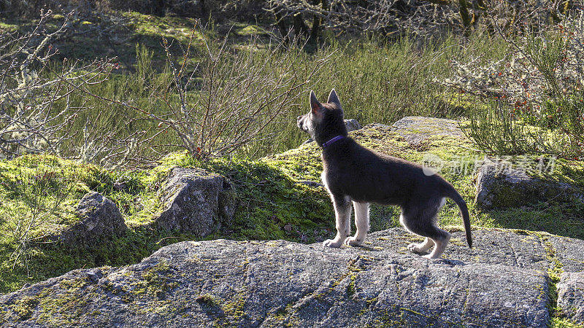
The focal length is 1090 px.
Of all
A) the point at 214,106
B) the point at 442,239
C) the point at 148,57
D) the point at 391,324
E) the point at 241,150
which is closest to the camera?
the point at 391,324

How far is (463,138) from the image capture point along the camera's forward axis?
1534 cm

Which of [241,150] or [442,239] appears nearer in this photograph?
[442,239]

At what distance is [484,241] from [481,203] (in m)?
3.25

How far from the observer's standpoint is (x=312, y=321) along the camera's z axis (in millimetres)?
5937

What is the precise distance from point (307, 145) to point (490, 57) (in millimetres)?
8243

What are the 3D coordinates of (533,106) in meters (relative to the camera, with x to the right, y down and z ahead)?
(3.45, -0.83, 15.52)

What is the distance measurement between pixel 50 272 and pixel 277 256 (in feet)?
7.08

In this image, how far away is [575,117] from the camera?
12.7 meters

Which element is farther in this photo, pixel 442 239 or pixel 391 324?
pixel 442 239

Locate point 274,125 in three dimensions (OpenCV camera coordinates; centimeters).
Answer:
(-28, -62, 1736)

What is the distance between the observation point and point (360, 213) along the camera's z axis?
8.58 meters

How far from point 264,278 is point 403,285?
81cm

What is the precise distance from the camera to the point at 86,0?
112ft

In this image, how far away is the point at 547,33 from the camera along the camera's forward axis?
17344 mm

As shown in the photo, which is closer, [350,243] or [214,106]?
[350,243]

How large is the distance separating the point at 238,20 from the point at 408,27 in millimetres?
9492

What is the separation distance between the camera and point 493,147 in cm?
1394

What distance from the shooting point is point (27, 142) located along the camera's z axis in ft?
42.9

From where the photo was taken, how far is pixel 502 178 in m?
12.4

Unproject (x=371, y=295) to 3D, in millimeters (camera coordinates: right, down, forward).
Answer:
(449, 747, 6180)

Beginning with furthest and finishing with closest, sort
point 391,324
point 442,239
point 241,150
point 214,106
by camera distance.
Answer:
1. point 241,150
2. point 214,106
3. point 442,239
4. point 391,324

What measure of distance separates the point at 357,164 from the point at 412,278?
7.05 feet
